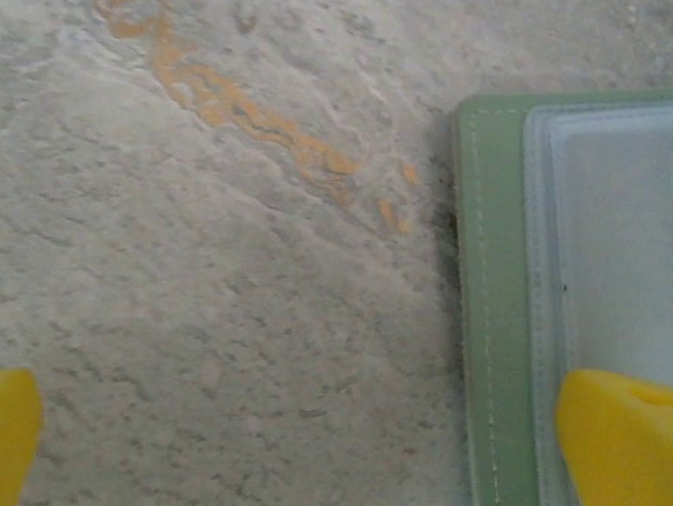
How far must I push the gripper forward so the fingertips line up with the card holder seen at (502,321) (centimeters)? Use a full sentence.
Ignoring sideways offset, the card holder seen at (502,321) is ahead of the fingertips along the gripper's pointing direction by 1.2 cm.
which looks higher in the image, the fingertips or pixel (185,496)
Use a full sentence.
In the image, the fingertips appear higher than pixel (185,496).
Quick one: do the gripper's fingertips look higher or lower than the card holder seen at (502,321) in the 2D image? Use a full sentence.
In the 2D image, the gripper's fingertips appear lower than the card holder seen at (502,321).
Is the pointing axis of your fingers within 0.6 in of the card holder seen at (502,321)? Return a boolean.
False
